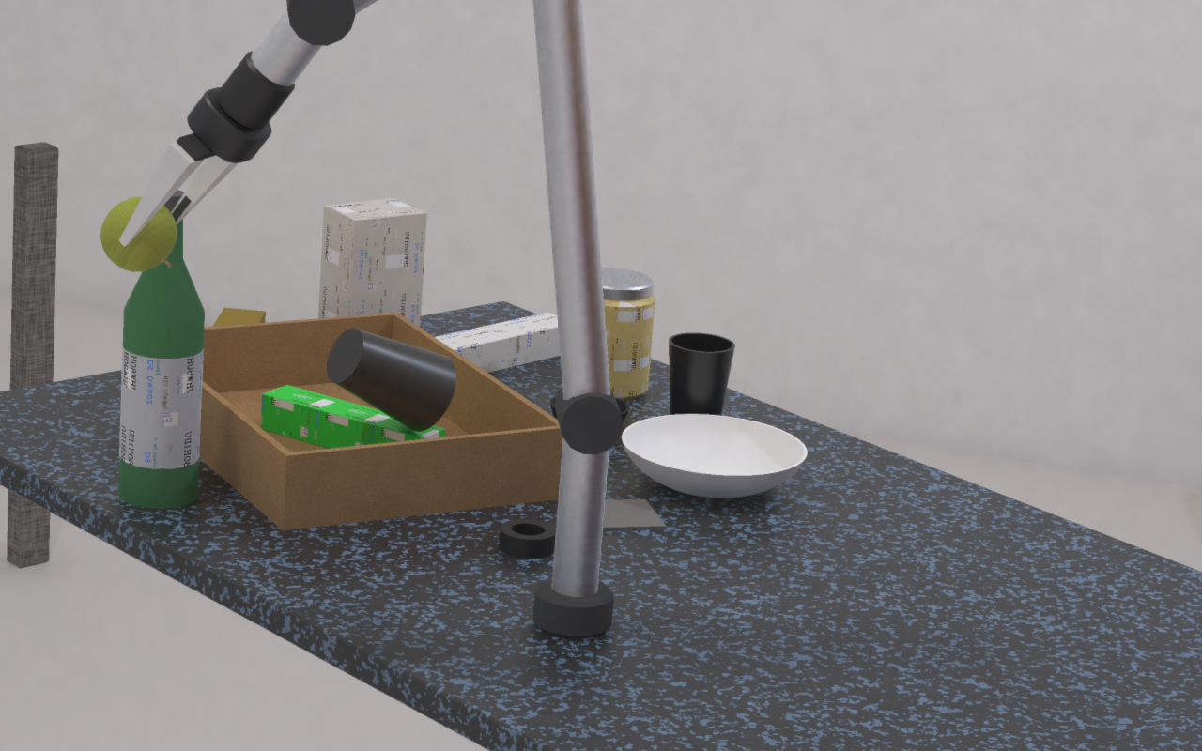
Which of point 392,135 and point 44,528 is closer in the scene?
point 44,528

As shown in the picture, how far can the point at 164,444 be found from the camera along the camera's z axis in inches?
114.76

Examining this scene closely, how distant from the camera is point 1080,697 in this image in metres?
2.663

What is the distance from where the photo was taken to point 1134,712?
2.643 meters

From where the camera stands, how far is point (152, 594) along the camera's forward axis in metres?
5.054

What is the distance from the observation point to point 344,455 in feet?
9.547

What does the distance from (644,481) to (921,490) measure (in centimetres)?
28.7

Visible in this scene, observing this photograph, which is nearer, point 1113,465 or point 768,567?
point 768,567

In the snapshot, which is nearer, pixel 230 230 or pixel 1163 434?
pixel 1163 434

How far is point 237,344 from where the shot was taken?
10.706 feet

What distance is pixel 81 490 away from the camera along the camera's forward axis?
2965 millimetres

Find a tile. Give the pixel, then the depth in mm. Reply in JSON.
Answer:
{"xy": [630, 515], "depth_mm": 3003}

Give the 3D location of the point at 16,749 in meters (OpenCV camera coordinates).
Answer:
(-0.846, 0.541, 4.453)

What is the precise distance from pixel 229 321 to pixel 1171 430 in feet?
9.928

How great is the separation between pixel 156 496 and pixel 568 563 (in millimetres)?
461

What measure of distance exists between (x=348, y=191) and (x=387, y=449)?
344.7 cm

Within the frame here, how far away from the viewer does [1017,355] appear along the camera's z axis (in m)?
6.012

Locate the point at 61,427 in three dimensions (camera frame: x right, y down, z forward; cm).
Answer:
(-54.9, 5.3, 313.5)
